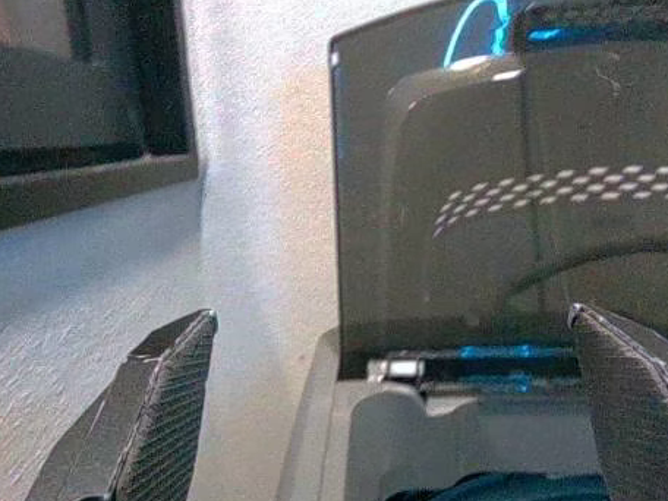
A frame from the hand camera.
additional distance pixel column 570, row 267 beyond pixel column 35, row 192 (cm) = 14.3
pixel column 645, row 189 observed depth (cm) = 44.5
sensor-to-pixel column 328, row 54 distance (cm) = 43.9
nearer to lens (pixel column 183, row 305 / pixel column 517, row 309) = pixel column 517, row 309
